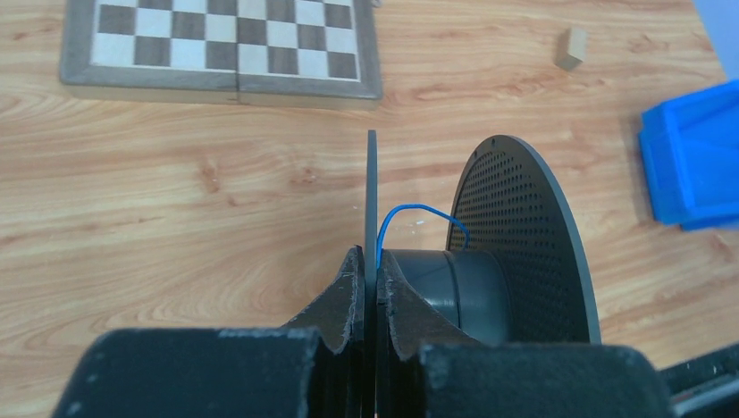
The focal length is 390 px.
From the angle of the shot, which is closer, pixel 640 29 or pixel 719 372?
pixel 719 372

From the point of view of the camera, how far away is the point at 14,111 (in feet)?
1.093

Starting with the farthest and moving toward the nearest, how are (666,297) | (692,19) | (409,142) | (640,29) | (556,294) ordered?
(692,19), (640,29), (666,297), (409,142), (556,294)

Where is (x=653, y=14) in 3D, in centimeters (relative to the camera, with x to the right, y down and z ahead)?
(45.0, -30.8, 60.1)

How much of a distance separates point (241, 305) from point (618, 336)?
40.6 centimetres

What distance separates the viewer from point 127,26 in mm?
353

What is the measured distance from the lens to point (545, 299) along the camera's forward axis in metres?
0.131

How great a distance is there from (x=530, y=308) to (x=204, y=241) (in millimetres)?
289

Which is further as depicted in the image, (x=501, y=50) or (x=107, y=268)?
(x=501, y=50)

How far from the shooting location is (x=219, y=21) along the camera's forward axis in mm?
377

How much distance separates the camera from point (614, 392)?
32mm

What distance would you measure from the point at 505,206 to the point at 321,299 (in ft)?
0.342

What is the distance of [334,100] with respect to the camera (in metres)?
0.396

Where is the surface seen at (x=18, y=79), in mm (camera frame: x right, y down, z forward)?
(-308, -114, 341)

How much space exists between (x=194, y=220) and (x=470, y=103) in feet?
1.079

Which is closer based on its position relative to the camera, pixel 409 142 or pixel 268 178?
pixel 268 178

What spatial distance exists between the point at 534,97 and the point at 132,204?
1.524 feet

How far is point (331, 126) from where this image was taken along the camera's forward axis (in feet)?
1.329

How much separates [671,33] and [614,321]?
1.587 feet

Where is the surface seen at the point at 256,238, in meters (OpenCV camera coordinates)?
(-0.104, 0.027, 0.355)

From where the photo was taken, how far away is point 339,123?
1.340 feet

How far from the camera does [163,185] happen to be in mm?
347

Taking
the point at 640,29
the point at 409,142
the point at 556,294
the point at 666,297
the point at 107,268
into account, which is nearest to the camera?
the point at 556,294
